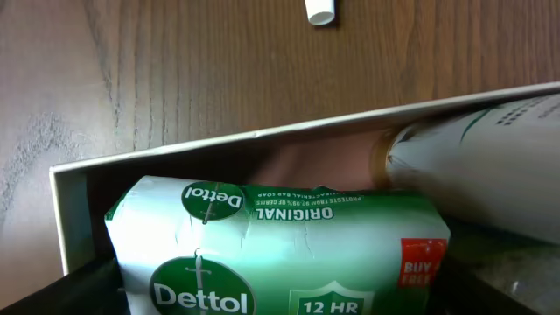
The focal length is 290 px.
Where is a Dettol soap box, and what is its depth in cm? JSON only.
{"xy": [230, 248], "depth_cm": 6.9}
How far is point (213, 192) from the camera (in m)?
0.077
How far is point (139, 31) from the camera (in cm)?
16.9
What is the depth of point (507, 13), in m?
0.193
